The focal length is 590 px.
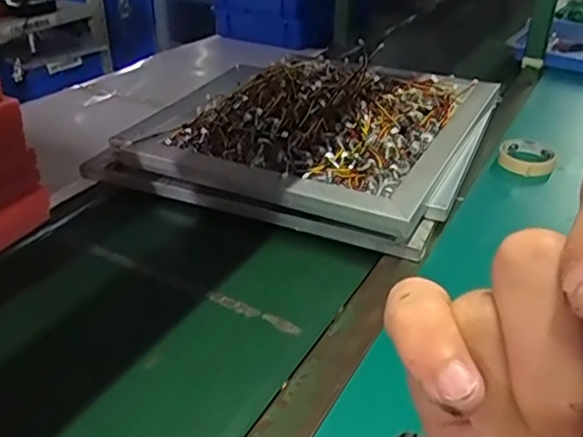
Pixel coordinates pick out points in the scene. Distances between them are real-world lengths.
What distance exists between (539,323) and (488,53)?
4.472 ft

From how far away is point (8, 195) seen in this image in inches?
28.20

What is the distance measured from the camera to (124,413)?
56.7cm

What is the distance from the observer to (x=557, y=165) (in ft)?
2.943

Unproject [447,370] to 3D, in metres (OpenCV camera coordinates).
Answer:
(0.033, 0.032, 0.124)

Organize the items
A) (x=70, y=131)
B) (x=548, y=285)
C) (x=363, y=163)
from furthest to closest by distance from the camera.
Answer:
1. (x=70, y=131)
2. (x=363, y=163)
3. (x=548, y=285)

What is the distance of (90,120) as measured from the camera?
4.357 ft

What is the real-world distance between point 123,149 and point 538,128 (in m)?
0.978

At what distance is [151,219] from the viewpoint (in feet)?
2.758

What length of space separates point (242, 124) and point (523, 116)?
2.665 feet

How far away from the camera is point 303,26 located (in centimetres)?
149.7

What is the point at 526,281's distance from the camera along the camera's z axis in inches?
4.90

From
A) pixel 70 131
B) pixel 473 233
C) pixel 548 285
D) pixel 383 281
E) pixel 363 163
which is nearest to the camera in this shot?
pixel 548 285

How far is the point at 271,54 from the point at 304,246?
3.045ft

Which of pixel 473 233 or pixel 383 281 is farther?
pixel 473 233

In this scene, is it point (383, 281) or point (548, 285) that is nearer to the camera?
point (548, 285)

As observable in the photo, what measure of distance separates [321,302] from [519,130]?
847 millimetres

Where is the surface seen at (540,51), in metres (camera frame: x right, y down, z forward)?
(0.562, -0.377, 1.342)

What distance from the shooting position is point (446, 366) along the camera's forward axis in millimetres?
125

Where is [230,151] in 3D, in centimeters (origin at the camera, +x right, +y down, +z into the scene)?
(-8.4, -9.3, 82.1)

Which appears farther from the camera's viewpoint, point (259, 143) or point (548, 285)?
point (259, 143)

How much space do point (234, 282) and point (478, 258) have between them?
38.0cm

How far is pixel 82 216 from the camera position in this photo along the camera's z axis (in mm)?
828
